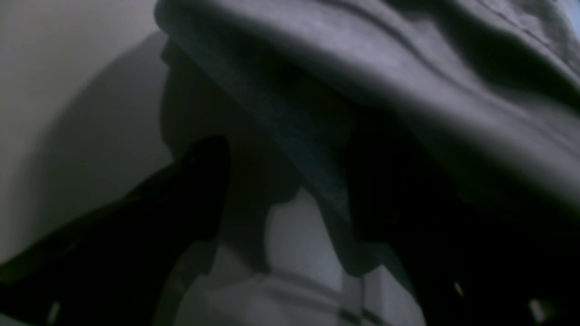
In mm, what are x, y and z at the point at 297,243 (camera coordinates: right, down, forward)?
(1, 36, 113)

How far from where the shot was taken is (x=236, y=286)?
10.5cm

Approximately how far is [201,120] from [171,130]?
1.4 cm

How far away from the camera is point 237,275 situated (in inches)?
4.15

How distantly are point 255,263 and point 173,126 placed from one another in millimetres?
71

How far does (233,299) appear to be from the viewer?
0.340 ft

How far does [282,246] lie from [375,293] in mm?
52

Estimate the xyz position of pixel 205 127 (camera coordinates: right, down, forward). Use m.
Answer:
(-0.041, -0.018, 0.114)

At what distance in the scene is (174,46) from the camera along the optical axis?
11.4 cm

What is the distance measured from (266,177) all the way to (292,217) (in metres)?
0.022

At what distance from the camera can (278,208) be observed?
114 mm

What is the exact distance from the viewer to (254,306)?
105 mm

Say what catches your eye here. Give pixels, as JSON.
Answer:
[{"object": "T-shirt", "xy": [408, 67]}]

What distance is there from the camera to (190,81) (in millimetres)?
114

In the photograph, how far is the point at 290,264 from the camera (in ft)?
0.362
